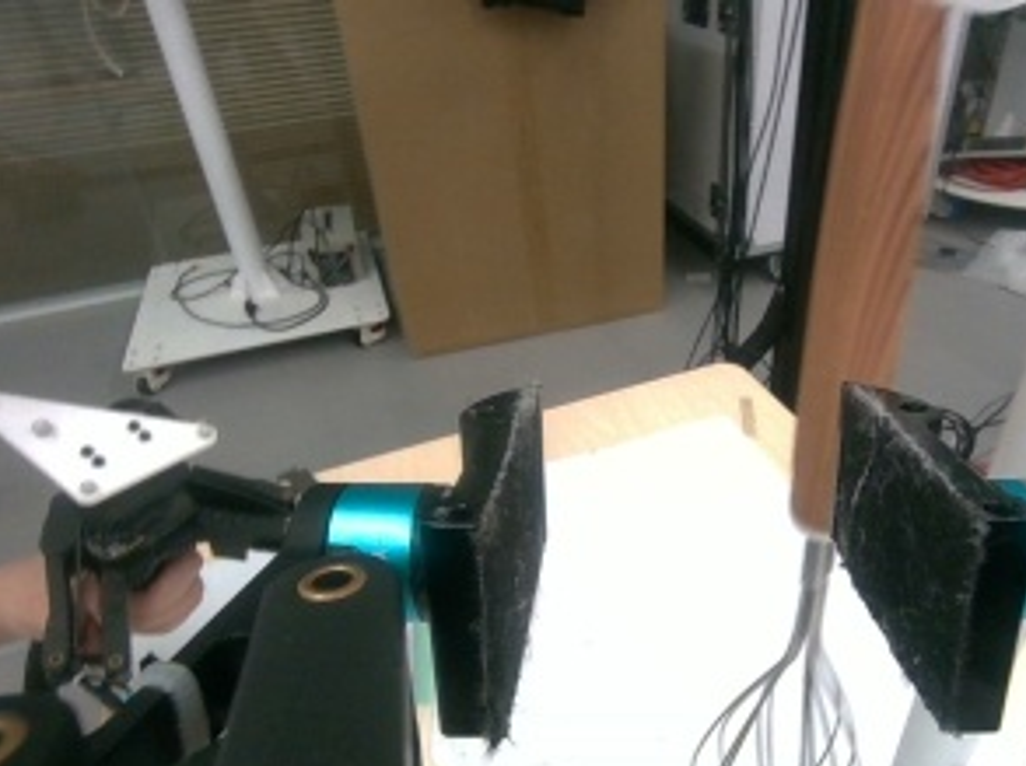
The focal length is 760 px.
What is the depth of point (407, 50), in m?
1.603
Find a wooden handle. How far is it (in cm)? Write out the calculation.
Position in the image: (877, 183)
Opposite edges: (818, 259), (912, 273)
Size in the image = √((912 - 818)² + (273 - 259)²) = 95 px
True size ≈ 1.6 cm
Depth = focal length · true size / size in the image = 760 · 1.6 / 95 = 12.8 cm
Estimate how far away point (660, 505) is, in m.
0.621
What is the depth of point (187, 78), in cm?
178.0
